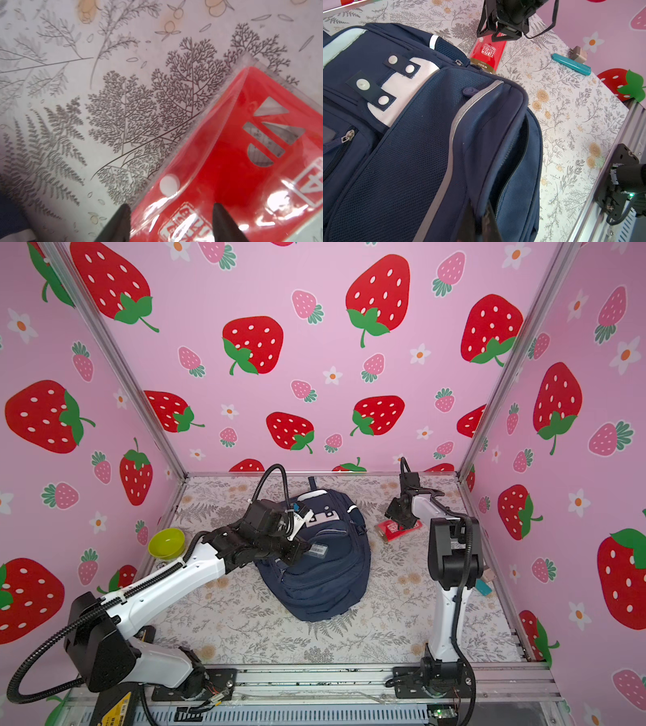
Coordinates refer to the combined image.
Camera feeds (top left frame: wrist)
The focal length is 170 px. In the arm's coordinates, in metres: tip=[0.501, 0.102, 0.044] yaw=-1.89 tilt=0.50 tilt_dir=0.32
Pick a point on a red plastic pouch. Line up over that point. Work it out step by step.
Red plastic pouch: at (258, 148)
Where the gripper would land: (178, 197)
Gap right in the picture ≈ 0.048 m
Gap up in the picture ≈ 0.035 m
Picture right, in the arm's axes = (cos(yaw), sin(yaw)) = (cos(-1.89), sin(-1.89)) = (-0.314, -0.949)
Picture up, in the arm's axes = (-sin(yaw), cos(yaw)) = (0.949, -0.314)
Move = gap right × picture right + gap up × picture up = 0.048 × (-0.314, -0.949) + 0.035 × (0.949, -0.314) = (0.018, -0.057) m
Target = tip + move = (0.501, 0.102) + (0.018, -0.057) = (0.519, 0.045) m
Distance to move = √(0.018² + (-0.057)²) = 0.060 m
Lined up already (within 0.02 m)? 0.060 ≥ 0.02, so no
